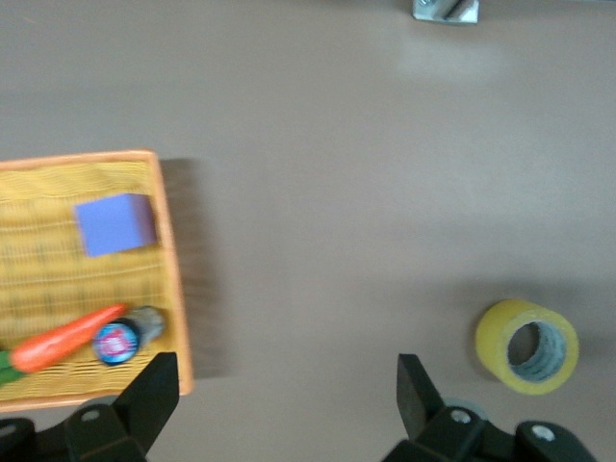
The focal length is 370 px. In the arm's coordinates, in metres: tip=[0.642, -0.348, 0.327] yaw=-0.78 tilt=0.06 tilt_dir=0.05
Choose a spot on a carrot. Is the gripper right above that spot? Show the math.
Carrot: at (43, 350)
Going straight down, the gripper lands at: (292, 273)
Error right in the image: about -0.301 m
Error up in the image: about -0.081 m
Image right, in the arm's axes = (cos(yaw), sin(yaw)) = (cos(-0.78), sin(-0.78)) = (0.711, -0.703)
Image up, in the arm's axes = (-sin(yaw), cos(yaw)) = (0.703, 0.711)
Move = error right * image right + error up * image up = -0.301 * (0.711, -0.703) + (-0.081) * (0.703, 0.711) = (-0.271, 0.154) m
New position = tip + move = (0.642, -0.348) + (-0.271, 0.154) = (0.371, -0.194) m
Distance to move = sqrt((-0.271)^2 + 0.154^2) = 0.312 m
Lined up (within 0.02 m)? 0.312 >= 0.02, so no
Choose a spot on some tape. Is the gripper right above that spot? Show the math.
Tape: at (552, 361)
Going straight down, the gripper lands at: (292, 273)
Error right in the image: about 0.321 m
Error up in the image: about -0.114 m
Image right, in the arm's axes = (cos(yaw), sin(yaw)) = (cos(-0.78), sin(-0.78)) = (0.711, -0.703)
Image up, in the arm's axes = (-sin(yaw), cos(yaw)) = (0.703, 0.711)
Move = error right * image right + error up * image up = 0.321 * (0.711, -0.703) + (-0.114) * (0.703, 0.711) = (0.148, -0.307) m
New position = tip + move = (0.642, -0.348) + (0.148, -0.307) = (0.790, -0.655) m
Distance to move = sqrt(0.148^2 + (-0.307)^2) = 0.341 m
Lined up (within 0.02 m)? 0.341 >= 0.02, so no
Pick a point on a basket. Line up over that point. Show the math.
Basket: at (52, 284)
Going straight down, the gripper lands at: (292, 273)
Error right in the image: about -0.308 m
Error up in the image: about -0.006 m
Image right, in the arm's axes = (cos(yaw), sin(yaw)) = (cos(-0.78), sin(-0.78)) = (0.711, -0.703)
Image up, in the arm's axes = (-sin(yaw), cos(yaw)) = (0.703, 0.711)
Move = error right * image right + error up * image up = -0.308 * (0.711, -0.703) + (-0.006) * (0.703, 0.711) = (-0.223, 0.212) m
New position = tip + move = (0.642, -0.348) + (-0.223, 0.212) = (0.419, -0.136) m
Distance to move = sqrt((-0.223)^2 + 0.212^2) = 0.308 m
Lined up before the move (within 0.02 m)? 0.308 >= 0.02, so no
